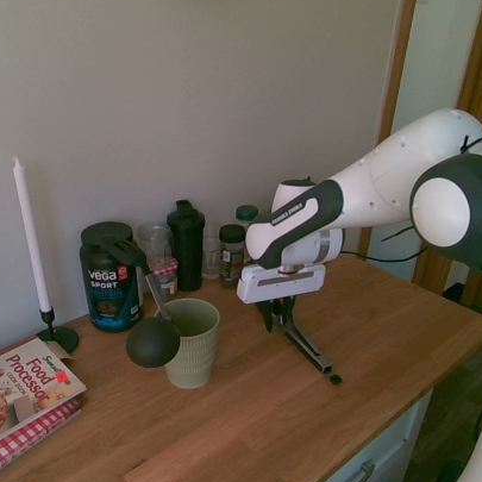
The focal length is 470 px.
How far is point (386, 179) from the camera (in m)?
0.58
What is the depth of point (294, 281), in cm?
99.8
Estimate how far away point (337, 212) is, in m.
0.66
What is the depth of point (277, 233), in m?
0.76
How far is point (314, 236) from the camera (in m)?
0.81
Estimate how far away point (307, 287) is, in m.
1.02
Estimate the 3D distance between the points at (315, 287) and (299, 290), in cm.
4.2
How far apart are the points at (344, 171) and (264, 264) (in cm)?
22.2
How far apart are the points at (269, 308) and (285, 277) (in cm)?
8.0
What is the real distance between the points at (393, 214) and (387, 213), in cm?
0.8
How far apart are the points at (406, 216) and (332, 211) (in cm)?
9.4
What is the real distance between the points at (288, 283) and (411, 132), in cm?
48.8
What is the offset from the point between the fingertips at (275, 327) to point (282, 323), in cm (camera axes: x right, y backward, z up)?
1.6, -0.1, 1.1
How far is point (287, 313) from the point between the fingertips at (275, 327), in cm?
4.8
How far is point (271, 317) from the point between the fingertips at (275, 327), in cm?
4.8
